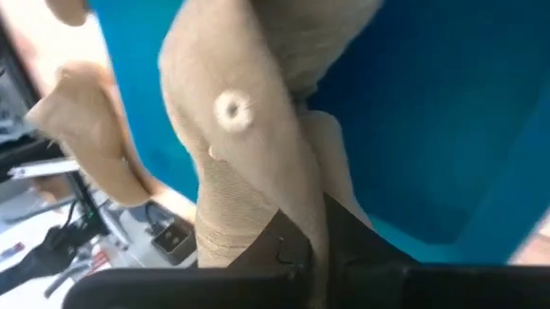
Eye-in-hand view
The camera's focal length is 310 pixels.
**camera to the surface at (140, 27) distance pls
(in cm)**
The surface at (140, 27) is at a depth of 22.0 cm.

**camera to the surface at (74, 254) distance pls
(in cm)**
The surface at (74, 254) is at a depth of 76.0 cm.

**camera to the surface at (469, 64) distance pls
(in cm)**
The surface at (469, 64) is at a depth of 14.6 cm.

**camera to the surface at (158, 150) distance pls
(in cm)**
The surface at (158, 150) is at a depth of 26.2 cm.

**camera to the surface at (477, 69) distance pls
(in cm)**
The surface at (477, 69) is at a depth of 14.5 cm.

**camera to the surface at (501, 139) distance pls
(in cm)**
The surface at (501, 139) is at a depth of 15.3 cm.

